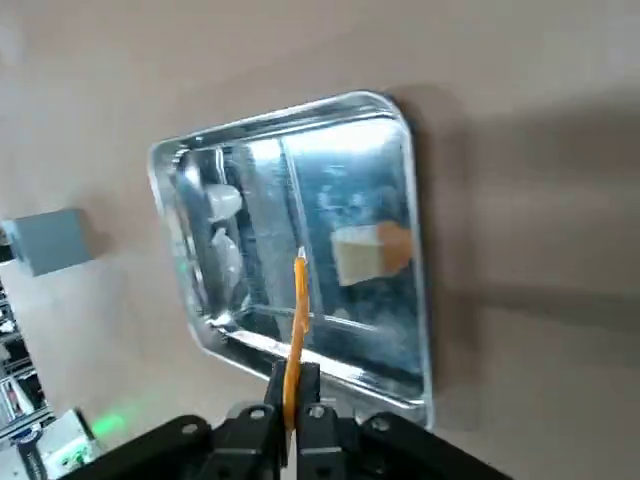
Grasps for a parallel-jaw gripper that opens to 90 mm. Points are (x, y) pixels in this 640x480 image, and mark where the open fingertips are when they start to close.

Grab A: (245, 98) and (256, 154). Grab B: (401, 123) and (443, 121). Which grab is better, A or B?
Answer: A

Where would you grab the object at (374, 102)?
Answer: [[248, 104], [256, 149]]

